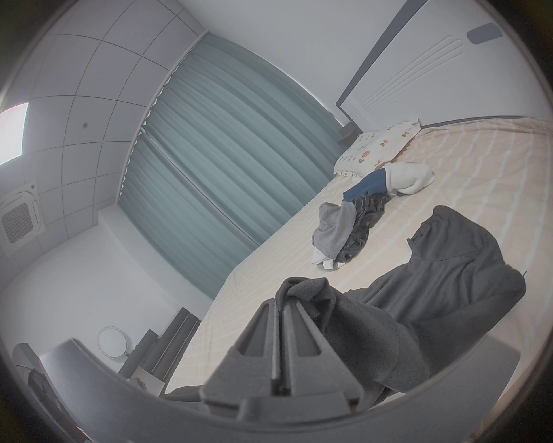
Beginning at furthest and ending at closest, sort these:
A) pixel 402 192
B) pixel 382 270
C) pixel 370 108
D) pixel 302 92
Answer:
pixel 302 92 → pixel 370 108 → pixel 402 192 → pixel 382 270

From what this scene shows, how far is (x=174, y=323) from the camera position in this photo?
1.79 meters

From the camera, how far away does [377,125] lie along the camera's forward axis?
806 millimetres

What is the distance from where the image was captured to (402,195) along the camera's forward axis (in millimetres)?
404

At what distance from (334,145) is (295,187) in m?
0.63

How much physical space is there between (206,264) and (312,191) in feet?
6.33

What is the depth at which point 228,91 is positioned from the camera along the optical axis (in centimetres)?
133.0

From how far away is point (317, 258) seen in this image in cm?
46.6

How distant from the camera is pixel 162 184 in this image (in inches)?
72.05

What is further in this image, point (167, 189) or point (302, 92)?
point (167, 189)

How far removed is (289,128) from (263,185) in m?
0.69

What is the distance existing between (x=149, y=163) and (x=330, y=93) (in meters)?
2.49

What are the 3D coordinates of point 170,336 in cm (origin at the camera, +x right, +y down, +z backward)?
(-159.5, 172.9, -159.7)

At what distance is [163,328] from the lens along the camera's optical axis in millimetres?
1747

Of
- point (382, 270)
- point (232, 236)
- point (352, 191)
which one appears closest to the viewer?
point (382, 270)

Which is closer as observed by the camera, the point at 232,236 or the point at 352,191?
the point at 352,191

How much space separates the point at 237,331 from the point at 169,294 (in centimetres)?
229.9

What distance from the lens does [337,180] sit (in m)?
1.11

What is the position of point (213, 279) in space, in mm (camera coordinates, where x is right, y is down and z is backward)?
(-1068, 992, -2347)

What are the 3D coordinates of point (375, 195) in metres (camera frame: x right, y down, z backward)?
(0.344, -0.089, -0.455)

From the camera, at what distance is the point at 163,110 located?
144.2 cm

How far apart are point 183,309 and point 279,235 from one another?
223.4cm
